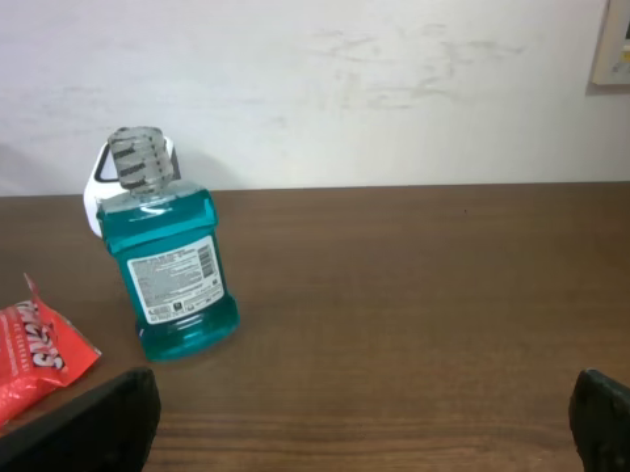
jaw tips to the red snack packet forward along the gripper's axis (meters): 0.162
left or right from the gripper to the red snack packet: left
